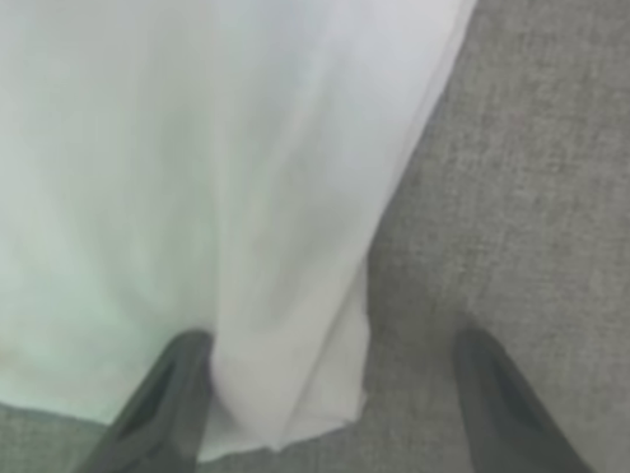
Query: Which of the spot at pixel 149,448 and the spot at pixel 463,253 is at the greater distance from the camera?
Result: the spot at pixel 463,253
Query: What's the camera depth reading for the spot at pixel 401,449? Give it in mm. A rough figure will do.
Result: 105 mm
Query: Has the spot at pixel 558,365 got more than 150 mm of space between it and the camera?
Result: nope
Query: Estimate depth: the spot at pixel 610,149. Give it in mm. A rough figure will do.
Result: 106 mm
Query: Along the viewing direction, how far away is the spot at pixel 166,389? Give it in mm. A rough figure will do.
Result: 89 mm
